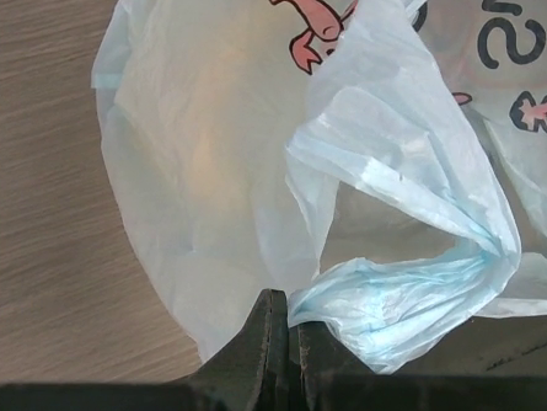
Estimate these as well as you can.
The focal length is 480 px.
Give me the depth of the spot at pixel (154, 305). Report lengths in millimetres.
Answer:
381 millimetres
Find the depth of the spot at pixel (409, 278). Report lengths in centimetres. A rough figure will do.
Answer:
13 centimetres
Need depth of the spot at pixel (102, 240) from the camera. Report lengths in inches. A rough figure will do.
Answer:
15 inches
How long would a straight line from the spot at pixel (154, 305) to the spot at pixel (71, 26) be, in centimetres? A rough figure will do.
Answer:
21 centimetres
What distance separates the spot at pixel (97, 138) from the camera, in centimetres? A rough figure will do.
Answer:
36 centimetres
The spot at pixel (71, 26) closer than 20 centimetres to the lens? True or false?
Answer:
false
